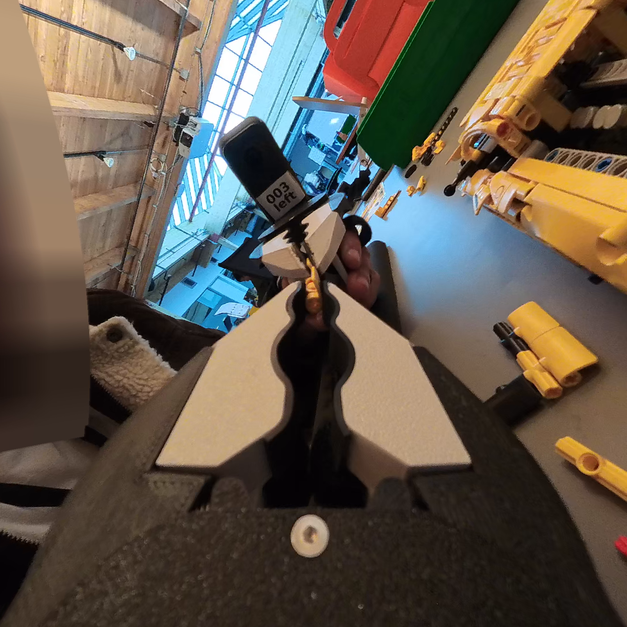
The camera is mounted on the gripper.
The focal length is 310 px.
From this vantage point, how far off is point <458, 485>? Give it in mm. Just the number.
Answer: 59
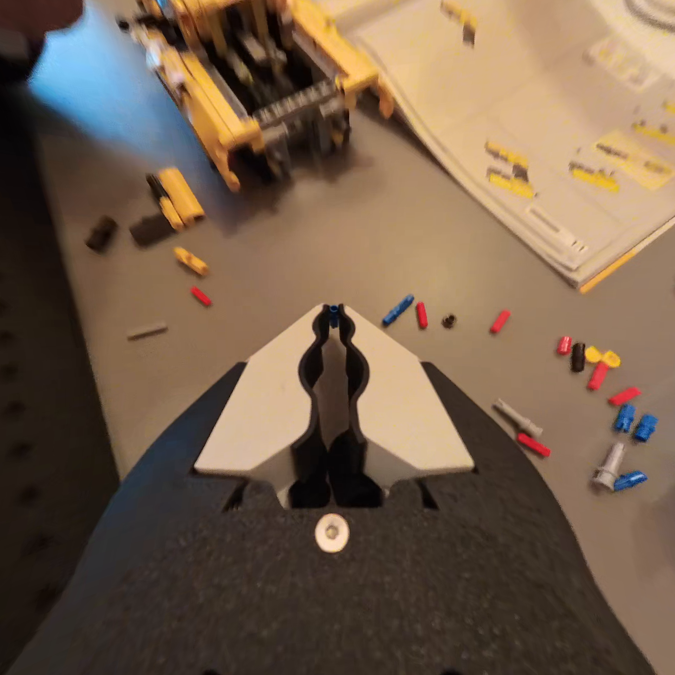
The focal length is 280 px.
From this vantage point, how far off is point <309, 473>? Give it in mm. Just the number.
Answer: 146
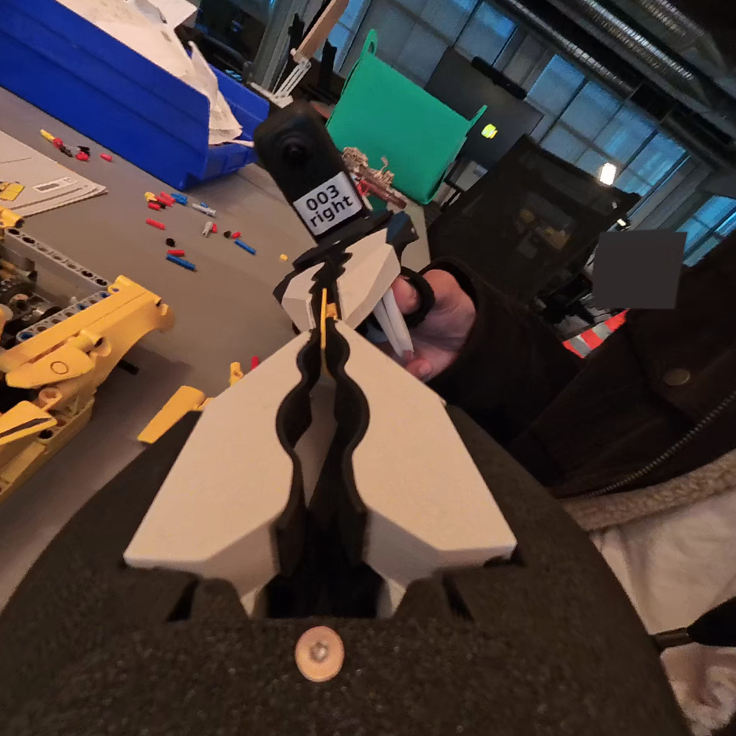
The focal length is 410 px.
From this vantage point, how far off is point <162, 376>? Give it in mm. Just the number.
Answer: 233
